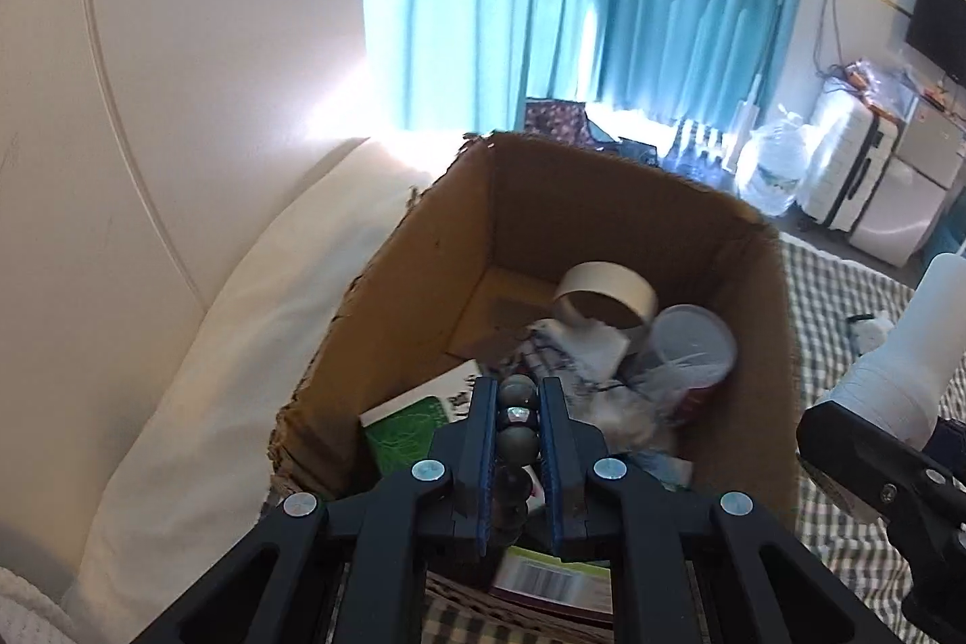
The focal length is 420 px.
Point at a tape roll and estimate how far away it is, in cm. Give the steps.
Pixel: (606, 293)
Endpoints: (555, 292), (656, 297)
Apparent span = √((656 - 555)² + (297 - 292)²) = 101 px
Physical span ≈ 7.3 cm
Distance from the camera = focal length × physical span / apparent span = 420 × 7.3 / 101 = 30.4 cm
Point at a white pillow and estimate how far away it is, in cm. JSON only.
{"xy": [186, 491], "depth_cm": 22.5}
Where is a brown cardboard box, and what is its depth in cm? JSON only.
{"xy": [471, 265], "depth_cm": 33.4}
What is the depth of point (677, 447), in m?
0.276
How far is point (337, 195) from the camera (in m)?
0.440
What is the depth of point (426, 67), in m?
0.758
